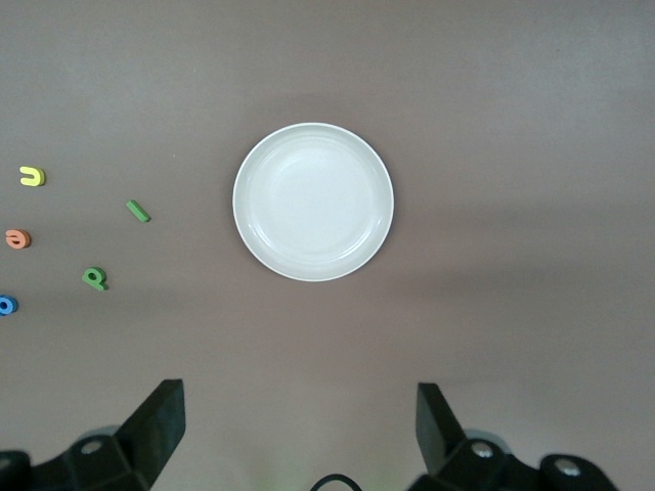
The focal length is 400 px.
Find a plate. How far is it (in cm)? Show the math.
Location: (312, 198)
Endpoints: (232, 202), (393, 202)
Apparent size = 393 - 232 = 161 px
Real size ~ 20.0 cm
Distance from the camera = focal length * real size / apparent size = 400 * 20.0 / 161 = 49.7 cm
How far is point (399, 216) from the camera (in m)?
0.52
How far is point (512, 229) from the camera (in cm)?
52.0
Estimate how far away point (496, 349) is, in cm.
56.3
